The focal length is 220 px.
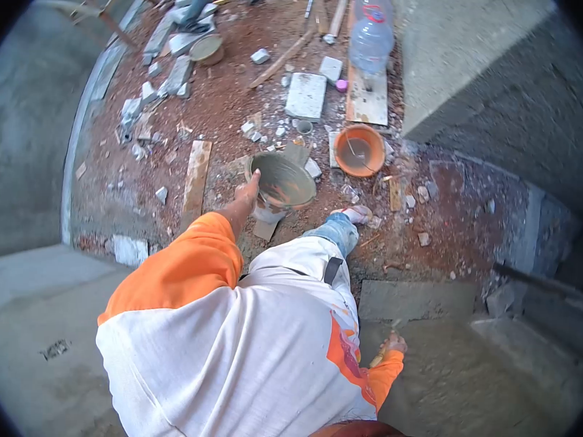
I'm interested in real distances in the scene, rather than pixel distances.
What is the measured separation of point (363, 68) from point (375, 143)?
60.9 cm

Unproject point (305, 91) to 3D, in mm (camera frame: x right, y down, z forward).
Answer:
(76, -732, 1144)

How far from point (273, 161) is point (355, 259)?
793mm

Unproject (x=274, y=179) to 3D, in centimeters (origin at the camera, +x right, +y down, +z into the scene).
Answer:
(-6.5, -15.2, 85.3)

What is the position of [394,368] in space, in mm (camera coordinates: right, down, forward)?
(266, 385, 436)

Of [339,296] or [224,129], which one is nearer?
[339,296]

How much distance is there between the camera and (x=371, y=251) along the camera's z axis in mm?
1269

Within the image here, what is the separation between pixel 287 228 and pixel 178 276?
3.729 ft

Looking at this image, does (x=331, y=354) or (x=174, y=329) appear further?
(x=331, y=354)

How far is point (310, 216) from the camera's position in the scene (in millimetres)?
1278

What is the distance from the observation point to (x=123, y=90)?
138.4 centimetres

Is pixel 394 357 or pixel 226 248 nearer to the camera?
pixel 226 248

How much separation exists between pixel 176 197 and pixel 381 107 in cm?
142.9

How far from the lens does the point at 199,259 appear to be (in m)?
0.17

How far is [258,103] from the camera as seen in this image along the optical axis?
126.0 centimetres

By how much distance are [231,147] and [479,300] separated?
2.09 m

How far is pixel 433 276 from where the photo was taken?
1226 mm

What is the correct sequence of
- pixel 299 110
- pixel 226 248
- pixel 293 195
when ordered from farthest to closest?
pixel 299 110 > pixel 293 195 > pixel 226 248

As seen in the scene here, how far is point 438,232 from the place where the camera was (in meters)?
1.22

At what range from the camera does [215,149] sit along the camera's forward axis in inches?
50.73

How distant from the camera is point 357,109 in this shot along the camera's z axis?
3.804 feet

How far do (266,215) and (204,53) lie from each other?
1282 millimetres

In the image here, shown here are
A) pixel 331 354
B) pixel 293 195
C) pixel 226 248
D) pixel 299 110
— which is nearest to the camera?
pixel 331 354
